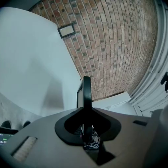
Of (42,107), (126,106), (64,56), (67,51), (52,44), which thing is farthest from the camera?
(126,106)

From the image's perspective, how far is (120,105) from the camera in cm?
168.8

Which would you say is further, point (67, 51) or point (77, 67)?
point (77, 67)

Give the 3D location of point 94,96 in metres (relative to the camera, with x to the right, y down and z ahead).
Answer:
(0.307, 0.338, 1.351)

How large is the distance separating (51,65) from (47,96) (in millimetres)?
146

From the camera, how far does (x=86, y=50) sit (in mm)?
519

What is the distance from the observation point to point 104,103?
1337mm

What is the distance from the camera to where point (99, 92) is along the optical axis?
122.8 centimetres

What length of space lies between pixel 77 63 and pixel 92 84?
51.4 cm

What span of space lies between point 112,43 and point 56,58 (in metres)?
0.64

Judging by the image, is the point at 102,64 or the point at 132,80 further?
the point at 132,80

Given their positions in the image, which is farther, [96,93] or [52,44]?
[96,93]

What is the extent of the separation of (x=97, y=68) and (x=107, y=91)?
2.810ft

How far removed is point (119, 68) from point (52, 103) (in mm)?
992

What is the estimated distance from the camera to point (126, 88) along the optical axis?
1289mm

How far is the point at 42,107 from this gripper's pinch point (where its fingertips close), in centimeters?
14.1

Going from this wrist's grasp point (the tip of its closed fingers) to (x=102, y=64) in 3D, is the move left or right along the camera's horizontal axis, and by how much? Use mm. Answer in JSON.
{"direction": "right", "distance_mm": 248}

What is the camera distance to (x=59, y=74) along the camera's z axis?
260 mm

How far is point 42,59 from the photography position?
152 mm

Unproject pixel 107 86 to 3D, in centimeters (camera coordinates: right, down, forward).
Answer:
(54.1, 5.8, 107.5)

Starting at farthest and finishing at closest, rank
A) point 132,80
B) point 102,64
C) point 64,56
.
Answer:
point 132,80
point 102,64
point 64,56

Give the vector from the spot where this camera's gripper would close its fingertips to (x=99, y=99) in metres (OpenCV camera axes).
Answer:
(0.489, 0.455, 1.446)

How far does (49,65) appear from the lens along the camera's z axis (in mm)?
191

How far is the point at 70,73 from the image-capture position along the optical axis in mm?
411

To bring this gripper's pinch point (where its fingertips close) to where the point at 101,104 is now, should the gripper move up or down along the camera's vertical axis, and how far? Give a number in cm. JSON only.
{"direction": "down", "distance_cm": 54.5}

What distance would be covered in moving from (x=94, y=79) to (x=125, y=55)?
2.123ft

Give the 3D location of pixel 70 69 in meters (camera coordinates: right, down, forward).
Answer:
(-0.125, -0.131, 0.438)
